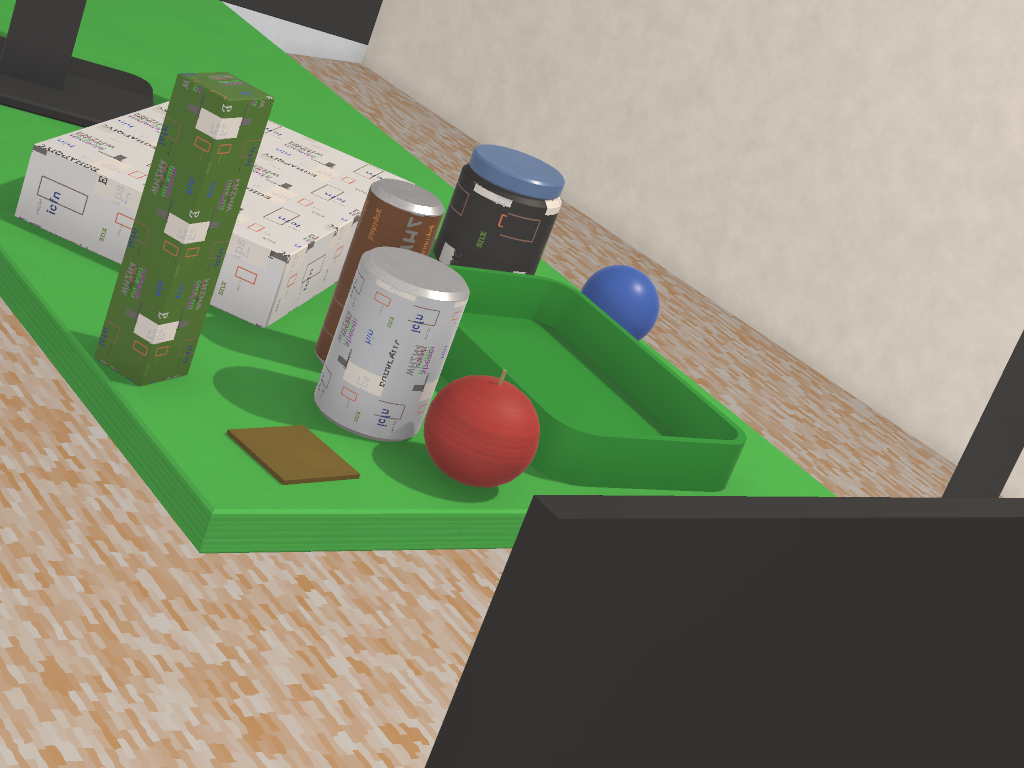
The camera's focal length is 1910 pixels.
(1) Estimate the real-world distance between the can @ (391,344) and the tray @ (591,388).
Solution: 0.28 meters
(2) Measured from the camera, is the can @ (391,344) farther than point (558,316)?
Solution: Nope.
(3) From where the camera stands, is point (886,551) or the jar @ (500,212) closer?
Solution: Point (886,551) is nearer.
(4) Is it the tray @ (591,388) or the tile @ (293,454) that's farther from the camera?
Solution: That would be the tray.
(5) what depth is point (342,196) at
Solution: The depth is 1.49 meters.
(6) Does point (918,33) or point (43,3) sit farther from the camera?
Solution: Point (918,33) is further.
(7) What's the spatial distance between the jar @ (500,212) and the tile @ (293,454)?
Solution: Around 0.45 meters.
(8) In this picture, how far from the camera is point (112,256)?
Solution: The camera is 1.37 meters from point (112,256).
